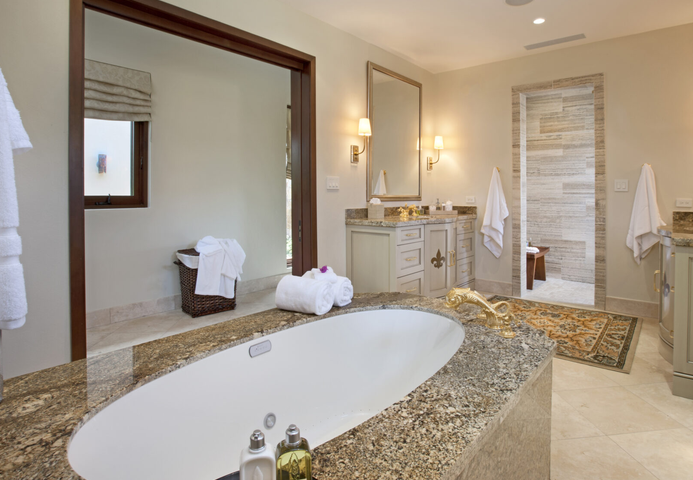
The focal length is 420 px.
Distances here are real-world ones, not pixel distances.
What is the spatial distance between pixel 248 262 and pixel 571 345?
317 cm

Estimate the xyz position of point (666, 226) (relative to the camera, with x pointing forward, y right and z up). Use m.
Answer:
(3.41, 2.73, 0.11)

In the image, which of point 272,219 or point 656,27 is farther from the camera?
point 272,219

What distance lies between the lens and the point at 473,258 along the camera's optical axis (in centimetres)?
459

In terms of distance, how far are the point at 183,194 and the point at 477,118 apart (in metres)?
3.12

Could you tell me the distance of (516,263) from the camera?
4276 millimetres

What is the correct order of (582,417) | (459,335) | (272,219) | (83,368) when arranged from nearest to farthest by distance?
(83,368)
(459,335)
(582,417)
(272,219)

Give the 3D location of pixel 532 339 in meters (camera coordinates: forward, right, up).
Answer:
(1.39, 0.64, -0.34)

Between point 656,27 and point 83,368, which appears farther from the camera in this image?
point 656,27

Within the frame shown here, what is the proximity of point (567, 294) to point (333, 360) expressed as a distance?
3623 millimetres

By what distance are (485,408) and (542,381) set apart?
0.43m

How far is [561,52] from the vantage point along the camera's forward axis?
394cm

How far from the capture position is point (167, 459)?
1.25 meters

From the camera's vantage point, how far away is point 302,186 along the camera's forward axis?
3342 millimetres

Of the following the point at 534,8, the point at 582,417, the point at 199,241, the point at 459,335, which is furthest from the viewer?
the point at 199,241

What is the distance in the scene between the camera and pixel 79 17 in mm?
2149

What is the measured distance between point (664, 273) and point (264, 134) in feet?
12.7

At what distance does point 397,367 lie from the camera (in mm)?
1792

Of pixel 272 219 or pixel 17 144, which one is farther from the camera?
pixel 272 219

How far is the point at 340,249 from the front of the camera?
359 cm

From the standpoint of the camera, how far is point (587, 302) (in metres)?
4.05

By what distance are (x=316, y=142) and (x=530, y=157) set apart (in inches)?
140

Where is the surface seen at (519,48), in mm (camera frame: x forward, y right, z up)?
(3952, 1665, 1828)
